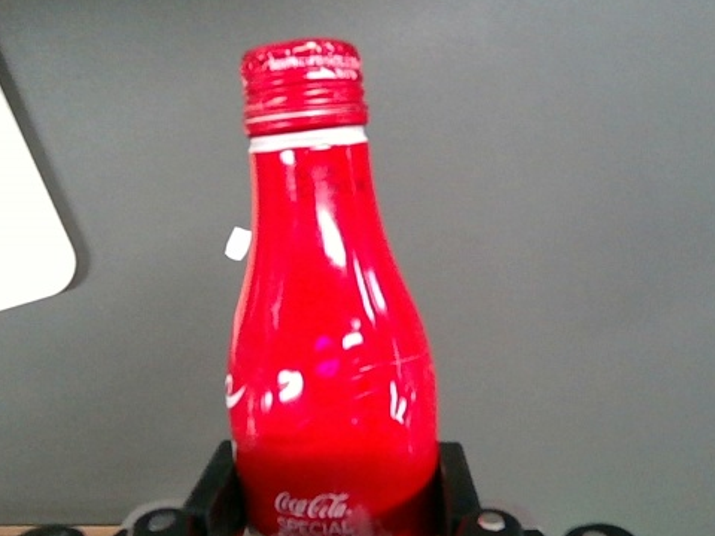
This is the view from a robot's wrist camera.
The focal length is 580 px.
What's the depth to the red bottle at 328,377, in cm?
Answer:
12.4 cm.
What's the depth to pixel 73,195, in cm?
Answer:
50.1 cm.
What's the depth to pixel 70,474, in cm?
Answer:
57.3 cm.
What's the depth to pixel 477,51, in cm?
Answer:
50.3 cm.
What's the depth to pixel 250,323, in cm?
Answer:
13.1 cm.
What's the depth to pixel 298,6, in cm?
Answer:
47.9 cm.
